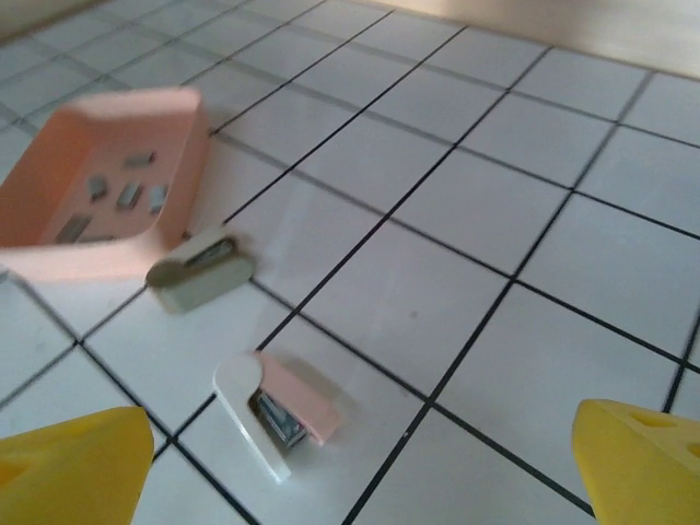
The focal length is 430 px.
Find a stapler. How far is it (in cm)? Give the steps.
Position in the image: (202, 270)
Edges: (158, 300), (238, 247)
Size in the image = sqrt((238 - 158)^2 + (300 - 247)^2) = 96 px
Physical size ≈ 5.9 cm
Depth = focal length * physical size / size in the image = 430 * 5.9 / 96 = 26.4 cm
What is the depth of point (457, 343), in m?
0.254
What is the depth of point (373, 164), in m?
0.360
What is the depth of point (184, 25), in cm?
56.4
